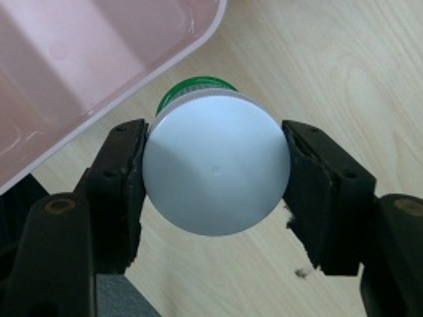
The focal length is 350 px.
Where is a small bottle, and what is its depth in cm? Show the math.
Pixel: (215, 172)
Edges: (199, 234), (235, 92)
Span in the image = √((235 - 199)² + (234 - 92)²) = 146 px
True span ≈ 3.9 cm
Depth = focal length × true span / span in the image = 350 × 3.9 / 146 = 9.3 cm
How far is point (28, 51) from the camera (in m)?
0.263
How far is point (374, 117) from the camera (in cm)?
28.4
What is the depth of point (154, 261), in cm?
30.2
